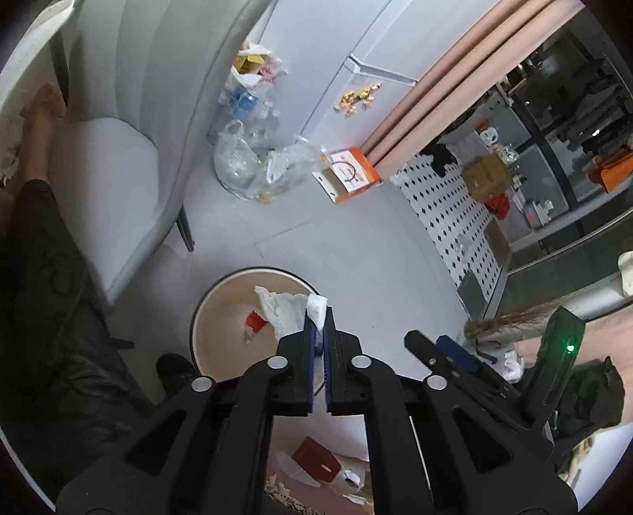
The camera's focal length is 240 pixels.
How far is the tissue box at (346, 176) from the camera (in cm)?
108.0
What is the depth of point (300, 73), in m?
0.70
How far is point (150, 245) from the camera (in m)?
0.32
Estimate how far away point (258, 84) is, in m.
0.69
